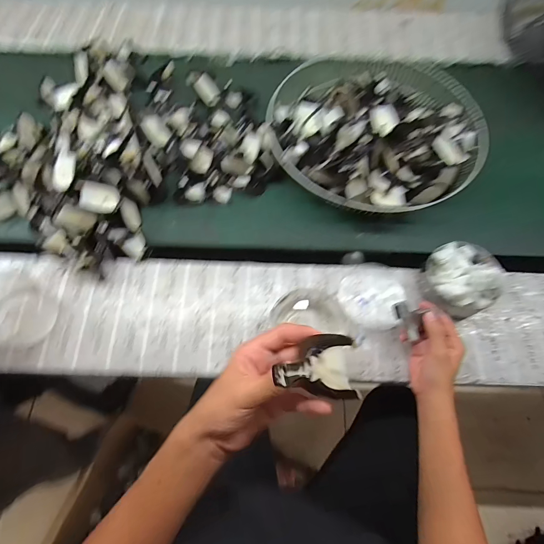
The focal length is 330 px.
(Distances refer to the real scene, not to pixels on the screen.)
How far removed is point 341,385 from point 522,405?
162.4 cm

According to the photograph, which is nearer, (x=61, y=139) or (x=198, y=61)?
(x=61, y=139)

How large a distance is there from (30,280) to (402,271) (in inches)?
25.49

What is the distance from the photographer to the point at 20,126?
0.666 m

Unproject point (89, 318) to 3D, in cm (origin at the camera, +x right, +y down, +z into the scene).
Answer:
(-31.2, 7.9, 56.3)

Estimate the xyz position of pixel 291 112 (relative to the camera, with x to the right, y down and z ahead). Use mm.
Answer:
(41, -338, 696)

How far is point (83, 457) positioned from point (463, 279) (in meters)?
1.368

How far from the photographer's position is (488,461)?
60.83 inches

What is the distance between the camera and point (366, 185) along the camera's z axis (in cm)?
59.9

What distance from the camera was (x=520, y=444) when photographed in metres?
1.427

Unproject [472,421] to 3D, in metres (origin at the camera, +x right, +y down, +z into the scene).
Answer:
(0.973, 0.725, 1.600)

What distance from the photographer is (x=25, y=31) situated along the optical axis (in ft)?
2.923

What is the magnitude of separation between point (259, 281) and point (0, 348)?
1.444ft

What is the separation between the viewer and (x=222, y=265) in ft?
1.992

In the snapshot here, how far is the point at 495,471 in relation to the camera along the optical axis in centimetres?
152.2

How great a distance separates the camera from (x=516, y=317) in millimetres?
567

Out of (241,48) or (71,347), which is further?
(241,48)

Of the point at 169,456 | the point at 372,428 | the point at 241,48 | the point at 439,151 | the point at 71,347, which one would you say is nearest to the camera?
the point at 169,456

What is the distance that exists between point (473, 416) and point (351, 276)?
4.834 ft

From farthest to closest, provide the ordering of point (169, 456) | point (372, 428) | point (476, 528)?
point (372, 428) → point (476, 528) → point (169, 456)

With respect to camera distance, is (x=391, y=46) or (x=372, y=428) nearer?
(x=372, y=428)

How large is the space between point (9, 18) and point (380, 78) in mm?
1015

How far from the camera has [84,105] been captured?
70.5 centimetres
